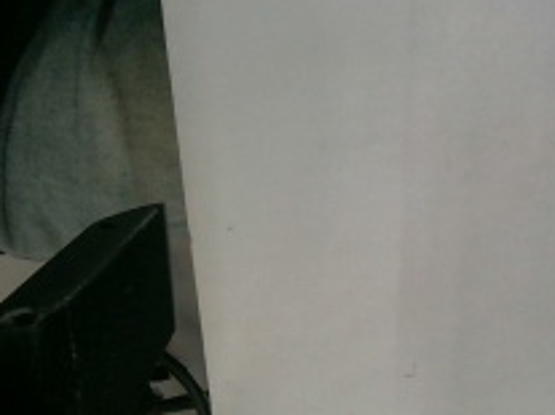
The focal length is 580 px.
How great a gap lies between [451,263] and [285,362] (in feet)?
0.306

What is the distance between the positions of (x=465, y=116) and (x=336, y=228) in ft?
0.244

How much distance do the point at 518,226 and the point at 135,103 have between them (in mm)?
225

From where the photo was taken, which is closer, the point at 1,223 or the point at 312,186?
the point at 312,186

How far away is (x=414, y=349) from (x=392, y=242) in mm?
53

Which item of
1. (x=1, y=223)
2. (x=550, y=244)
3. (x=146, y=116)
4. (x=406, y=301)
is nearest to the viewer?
(x=550, y=244)

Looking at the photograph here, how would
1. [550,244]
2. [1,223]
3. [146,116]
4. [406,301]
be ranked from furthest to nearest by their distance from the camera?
[1,223] → [146,116] → [406,301] → [550,244]

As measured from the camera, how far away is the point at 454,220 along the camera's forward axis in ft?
0.814

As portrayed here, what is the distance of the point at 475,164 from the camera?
9.46 inches

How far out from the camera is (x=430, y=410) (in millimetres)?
273

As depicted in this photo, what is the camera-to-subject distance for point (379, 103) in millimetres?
243

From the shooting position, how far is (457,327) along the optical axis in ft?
0.853

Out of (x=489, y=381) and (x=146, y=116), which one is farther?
(x=146, y=116)

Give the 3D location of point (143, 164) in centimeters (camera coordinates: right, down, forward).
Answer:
(-7.9, -2.6, 36.1)

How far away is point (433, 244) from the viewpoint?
25.3 centimetres

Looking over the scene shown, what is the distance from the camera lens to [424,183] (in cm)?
24.7

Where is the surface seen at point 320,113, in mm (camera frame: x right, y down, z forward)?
(19, -40, 249)

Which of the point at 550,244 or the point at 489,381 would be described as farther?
the point at 489,381

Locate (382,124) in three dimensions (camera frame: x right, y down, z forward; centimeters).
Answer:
(4.5, -3.5, 24.5)

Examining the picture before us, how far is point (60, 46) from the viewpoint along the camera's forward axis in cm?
35.7

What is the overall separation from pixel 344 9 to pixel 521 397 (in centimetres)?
19.3

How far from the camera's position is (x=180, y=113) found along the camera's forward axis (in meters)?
0.263
